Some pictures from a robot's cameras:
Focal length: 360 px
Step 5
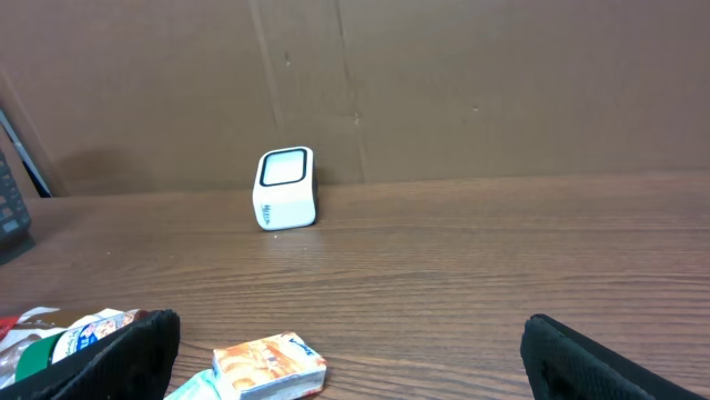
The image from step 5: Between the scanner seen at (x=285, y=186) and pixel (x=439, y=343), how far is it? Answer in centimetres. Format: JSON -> {"answer_cm": 30.9}
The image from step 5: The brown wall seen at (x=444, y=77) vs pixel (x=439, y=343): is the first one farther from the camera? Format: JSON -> {"answer": true}
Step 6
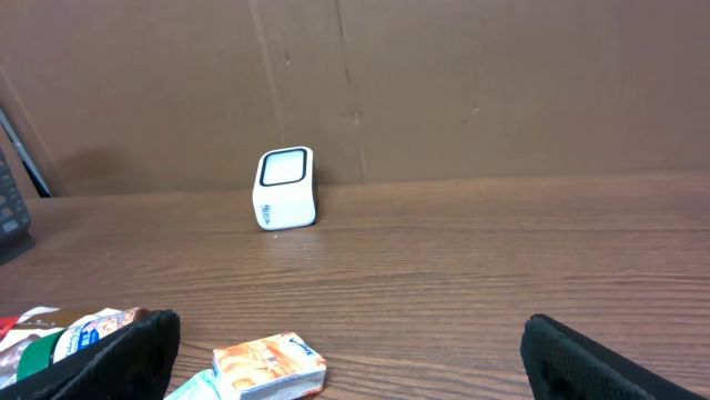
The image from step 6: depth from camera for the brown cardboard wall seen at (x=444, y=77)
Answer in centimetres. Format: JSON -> {"answer_cm": 54.1}
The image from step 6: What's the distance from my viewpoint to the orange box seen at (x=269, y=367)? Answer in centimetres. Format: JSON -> {"answer_cm": 26.5}
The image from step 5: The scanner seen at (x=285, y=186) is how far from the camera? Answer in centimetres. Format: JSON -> {"answer_cm": 52.2}
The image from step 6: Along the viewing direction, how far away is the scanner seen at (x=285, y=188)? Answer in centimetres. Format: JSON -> {"answer_cm": 51.9}
